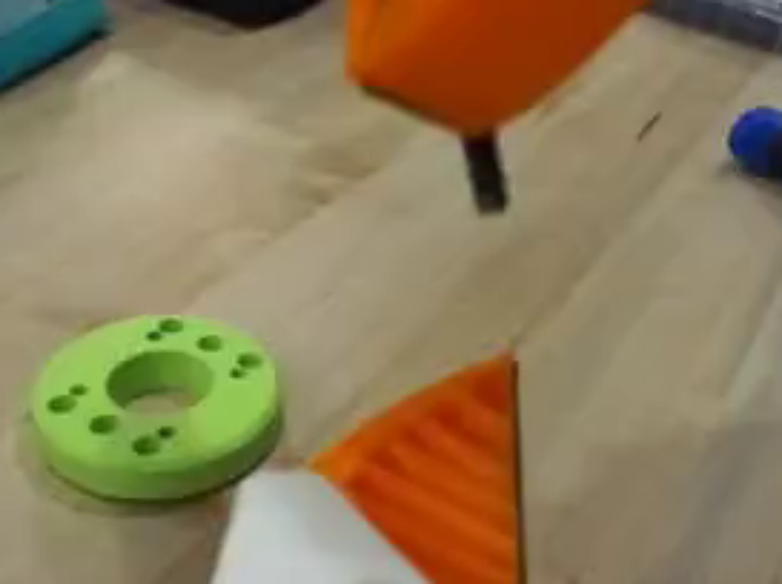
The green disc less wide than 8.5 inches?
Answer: yes
